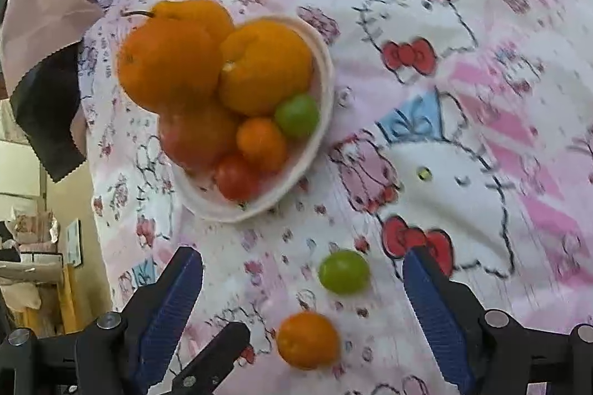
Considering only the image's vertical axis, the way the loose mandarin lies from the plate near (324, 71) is down.
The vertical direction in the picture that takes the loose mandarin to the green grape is up.
